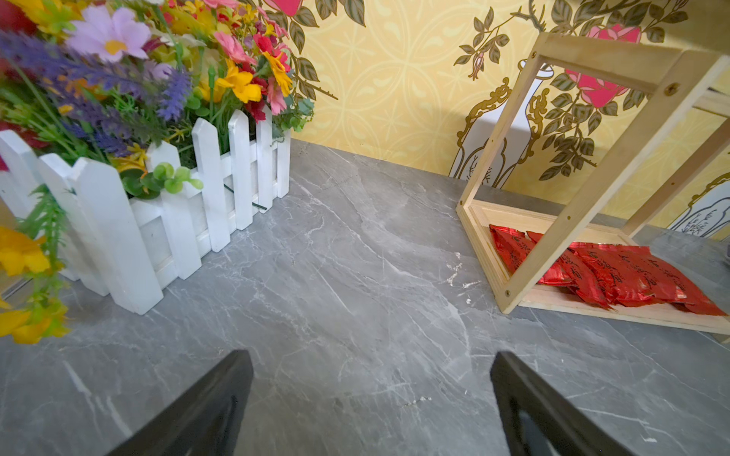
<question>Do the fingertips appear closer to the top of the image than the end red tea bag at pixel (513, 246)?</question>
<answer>no</answer>
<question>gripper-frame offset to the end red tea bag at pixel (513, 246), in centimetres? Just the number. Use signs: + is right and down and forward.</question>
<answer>[+16.8, +6.7, +18.6]</answer>
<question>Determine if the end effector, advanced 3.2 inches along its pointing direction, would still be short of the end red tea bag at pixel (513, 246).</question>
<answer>yes</answer>
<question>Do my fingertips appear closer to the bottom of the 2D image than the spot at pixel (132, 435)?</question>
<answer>no</answer>
